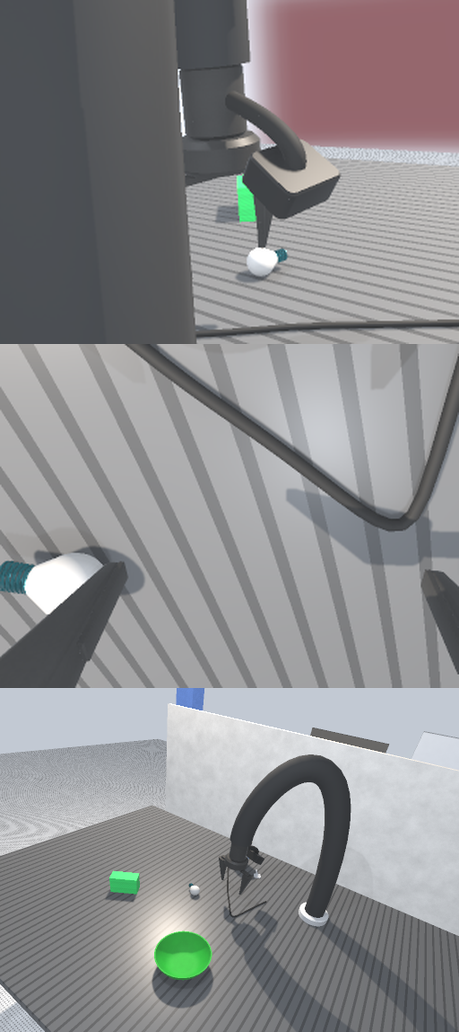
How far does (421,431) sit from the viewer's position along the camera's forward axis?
138 millimetres

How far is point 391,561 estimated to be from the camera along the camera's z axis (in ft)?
0.575

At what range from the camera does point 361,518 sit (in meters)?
0.158

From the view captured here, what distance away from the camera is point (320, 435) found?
144 mm

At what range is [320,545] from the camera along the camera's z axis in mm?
175

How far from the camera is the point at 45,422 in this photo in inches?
6.18

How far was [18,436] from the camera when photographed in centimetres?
16.2

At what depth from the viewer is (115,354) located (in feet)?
0.451

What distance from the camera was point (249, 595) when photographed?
19.9cm
